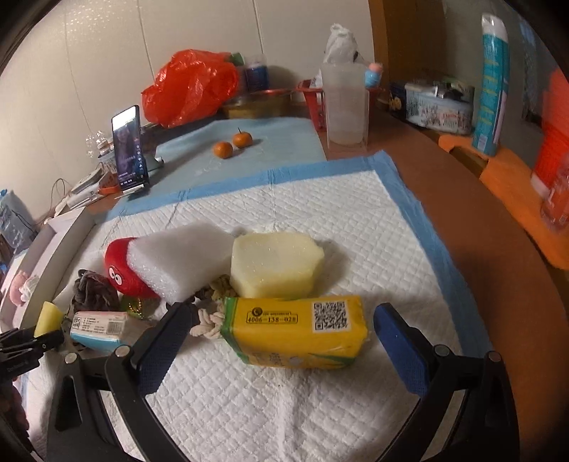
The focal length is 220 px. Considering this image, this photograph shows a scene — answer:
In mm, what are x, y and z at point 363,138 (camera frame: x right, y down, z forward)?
(138, -174, 329)

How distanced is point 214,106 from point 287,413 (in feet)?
1.79

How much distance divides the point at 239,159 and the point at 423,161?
314 millimetres

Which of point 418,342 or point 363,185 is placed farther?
point 363,185

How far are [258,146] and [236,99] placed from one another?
19.7cm

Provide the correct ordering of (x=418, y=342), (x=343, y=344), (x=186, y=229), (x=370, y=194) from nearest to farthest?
(x=418, y=342), (x=343, y=344), (x=186, y=229), (x=370, y=194)

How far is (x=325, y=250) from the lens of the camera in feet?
0.64

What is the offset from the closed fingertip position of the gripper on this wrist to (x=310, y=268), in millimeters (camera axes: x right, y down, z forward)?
(18, -17, 19)

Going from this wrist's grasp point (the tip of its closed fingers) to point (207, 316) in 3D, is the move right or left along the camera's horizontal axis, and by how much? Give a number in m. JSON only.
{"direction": "left", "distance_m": 0.054}

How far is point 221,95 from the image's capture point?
409mm

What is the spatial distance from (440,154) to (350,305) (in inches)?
14.64

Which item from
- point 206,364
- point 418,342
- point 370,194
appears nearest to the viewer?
point 418,342

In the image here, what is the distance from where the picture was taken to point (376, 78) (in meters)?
0.30

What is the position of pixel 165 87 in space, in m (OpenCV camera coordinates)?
(-0.290, -0.377, 0.386)

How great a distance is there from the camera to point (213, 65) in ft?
1.20

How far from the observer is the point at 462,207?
206 mm

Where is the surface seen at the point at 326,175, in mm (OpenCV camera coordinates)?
(59, -86, 277)

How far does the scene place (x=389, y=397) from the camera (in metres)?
0.10

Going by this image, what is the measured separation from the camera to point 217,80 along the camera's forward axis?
0.39 metres

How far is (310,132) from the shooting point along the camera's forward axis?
411 mm

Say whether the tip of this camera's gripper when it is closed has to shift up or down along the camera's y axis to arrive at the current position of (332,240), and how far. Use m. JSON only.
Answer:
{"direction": "up", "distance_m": 0.036}

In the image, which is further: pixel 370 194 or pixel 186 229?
pixel 370 194

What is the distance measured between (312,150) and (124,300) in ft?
1.11

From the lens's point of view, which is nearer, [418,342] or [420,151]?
[418,342]

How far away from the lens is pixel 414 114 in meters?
0.40

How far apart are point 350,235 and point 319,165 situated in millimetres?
131

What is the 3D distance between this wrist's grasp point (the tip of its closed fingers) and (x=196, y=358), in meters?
0.09
